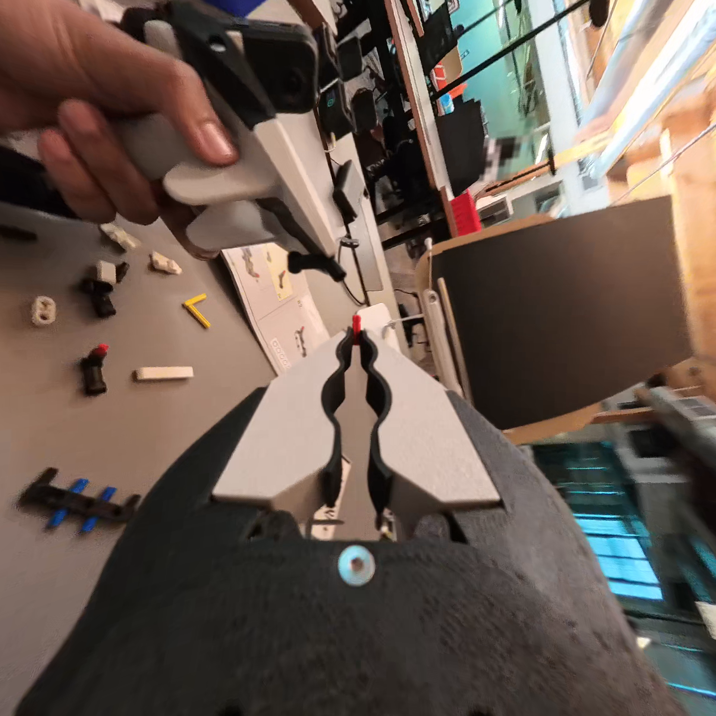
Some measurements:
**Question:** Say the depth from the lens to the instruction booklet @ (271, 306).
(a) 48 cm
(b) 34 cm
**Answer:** (b)

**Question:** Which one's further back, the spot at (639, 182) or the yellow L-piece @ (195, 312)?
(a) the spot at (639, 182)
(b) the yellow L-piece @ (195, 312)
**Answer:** (a)

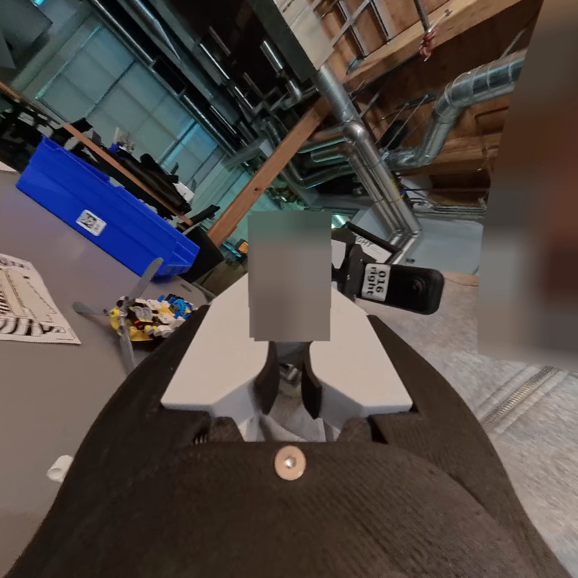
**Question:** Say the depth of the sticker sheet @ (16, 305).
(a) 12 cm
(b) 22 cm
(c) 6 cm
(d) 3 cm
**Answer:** (b)

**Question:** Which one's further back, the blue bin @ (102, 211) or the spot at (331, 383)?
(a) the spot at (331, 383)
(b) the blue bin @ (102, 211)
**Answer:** (b)

